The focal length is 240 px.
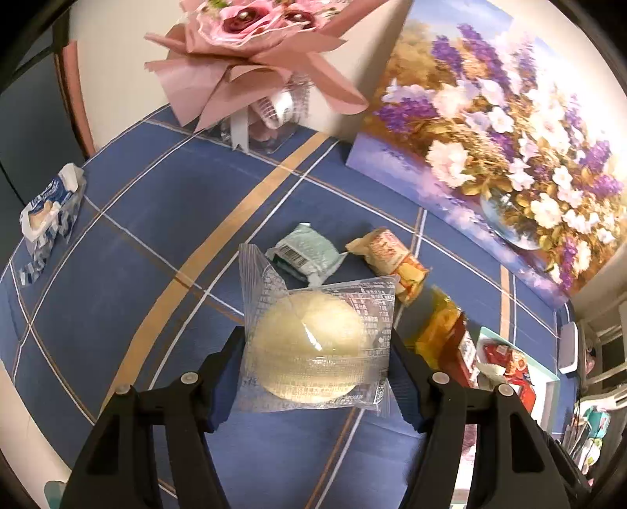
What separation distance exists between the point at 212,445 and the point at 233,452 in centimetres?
2.1

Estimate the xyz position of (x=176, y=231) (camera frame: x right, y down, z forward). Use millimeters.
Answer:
(-172, -46, 266)

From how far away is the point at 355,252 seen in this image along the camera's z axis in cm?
27.7

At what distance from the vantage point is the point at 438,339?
0.738ft

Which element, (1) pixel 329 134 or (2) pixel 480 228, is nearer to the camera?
(2) pixel 480 228

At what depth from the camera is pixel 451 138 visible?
0.276 metres

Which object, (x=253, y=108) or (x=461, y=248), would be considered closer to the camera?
(x=253, y=108)

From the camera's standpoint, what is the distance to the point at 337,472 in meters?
0.174

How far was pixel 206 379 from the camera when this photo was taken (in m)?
0.071

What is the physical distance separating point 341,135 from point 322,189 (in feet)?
0.566

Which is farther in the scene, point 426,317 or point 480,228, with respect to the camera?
point 480,228

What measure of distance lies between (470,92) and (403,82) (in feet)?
0.332

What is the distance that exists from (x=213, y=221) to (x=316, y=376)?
0.250m

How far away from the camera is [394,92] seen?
26.8 cm

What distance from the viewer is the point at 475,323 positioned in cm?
28.6

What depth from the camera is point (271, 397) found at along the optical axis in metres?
0.100

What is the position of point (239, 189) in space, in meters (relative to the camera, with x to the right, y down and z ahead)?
(-0.104, -0.112, 0.316)

